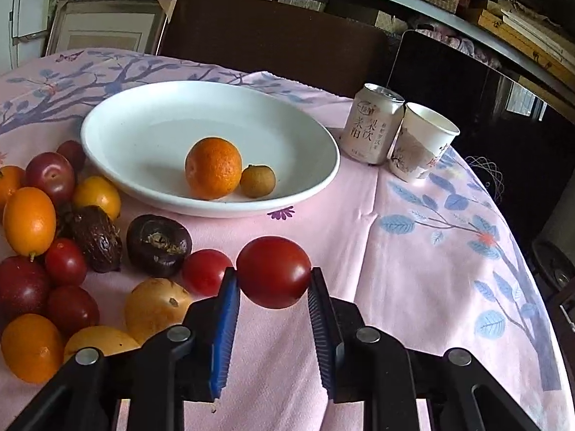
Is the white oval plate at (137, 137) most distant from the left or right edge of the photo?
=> right
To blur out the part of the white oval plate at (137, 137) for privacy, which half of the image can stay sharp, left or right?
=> right
